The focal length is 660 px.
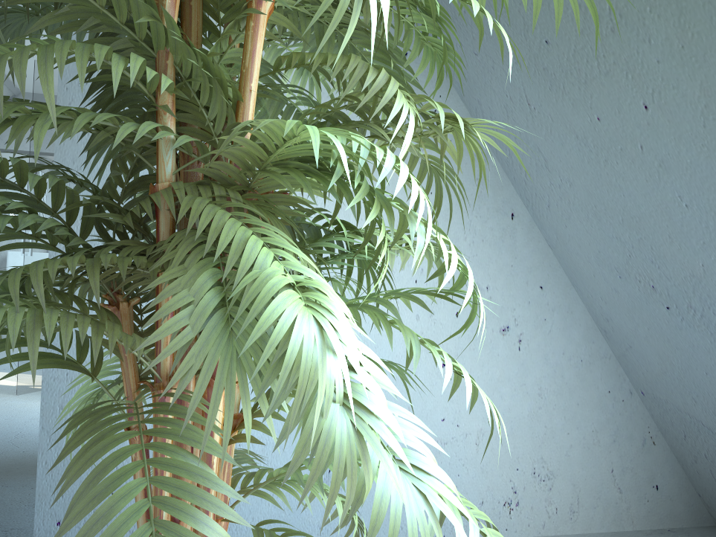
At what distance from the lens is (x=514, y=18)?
5.40ft

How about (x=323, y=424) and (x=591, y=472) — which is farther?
(x=591, y=472)

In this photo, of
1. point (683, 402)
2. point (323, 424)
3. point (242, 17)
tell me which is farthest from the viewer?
point (683, 402)

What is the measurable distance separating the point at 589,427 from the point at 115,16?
1.98 metres

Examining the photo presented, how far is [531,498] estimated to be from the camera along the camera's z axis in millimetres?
2176

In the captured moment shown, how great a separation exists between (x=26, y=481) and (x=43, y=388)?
0.85ft

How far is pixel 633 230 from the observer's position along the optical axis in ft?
5.74

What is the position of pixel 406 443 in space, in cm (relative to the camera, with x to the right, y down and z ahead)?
(5, 18, 66)

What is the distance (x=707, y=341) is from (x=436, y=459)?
0.86 meters

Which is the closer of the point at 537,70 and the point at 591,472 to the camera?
the point at 537,70

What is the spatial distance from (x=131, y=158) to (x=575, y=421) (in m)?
1.82

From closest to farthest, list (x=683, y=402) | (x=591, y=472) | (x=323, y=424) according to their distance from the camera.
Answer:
(x=323, y=424), (x=683, y=402), (x=591, y=472)

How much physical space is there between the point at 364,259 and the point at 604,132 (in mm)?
890

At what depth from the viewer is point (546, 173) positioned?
1940 mm

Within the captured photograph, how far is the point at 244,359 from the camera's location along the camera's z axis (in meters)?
0.60

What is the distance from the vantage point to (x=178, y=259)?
0.67m

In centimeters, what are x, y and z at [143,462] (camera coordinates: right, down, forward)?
(-21, 19, 66)

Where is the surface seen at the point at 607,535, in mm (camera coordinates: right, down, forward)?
(835, 894, 2218)

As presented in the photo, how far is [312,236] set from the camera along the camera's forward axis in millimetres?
1075

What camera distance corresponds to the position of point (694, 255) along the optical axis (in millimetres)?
1604

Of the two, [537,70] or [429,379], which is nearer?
[537,70]

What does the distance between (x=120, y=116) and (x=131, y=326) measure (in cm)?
29

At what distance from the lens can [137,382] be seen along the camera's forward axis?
892 mm
